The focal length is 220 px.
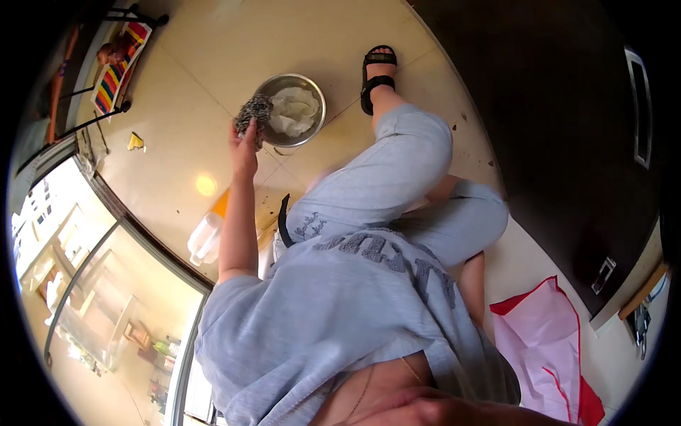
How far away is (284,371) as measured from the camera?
0.386 feet

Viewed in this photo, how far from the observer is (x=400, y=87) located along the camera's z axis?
0.62m

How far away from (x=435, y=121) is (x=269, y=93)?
490 millimetres

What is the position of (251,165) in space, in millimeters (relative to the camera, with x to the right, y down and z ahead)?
(-176, -97, 377)

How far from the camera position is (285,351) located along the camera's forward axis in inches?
5.45

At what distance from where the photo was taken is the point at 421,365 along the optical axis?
0.16 m

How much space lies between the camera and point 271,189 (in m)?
0.78

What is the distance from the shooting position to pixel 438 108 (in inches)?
25.83

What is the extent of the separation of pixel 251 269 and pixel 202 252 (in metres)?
0.32

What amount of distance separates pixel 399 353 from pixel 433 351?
0.123 ft

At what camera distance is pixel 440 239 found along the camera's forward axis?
0.44 m

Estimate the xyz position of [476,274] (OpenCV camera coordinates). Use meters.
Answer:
(0.306, 0.134, 0.428)

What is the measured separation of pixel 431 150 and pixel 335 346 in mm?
276

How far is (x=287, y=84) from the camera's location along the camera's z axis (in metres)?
0.56

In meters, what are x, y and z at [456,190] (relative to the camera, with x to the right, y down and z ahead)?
(0.259, -0.061, 0.457)

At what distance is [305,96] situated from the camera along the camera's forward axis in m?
0.58

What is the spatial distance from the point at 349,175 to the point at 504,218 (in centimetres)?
35.7

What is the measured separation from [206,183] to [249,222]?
59.1 cm
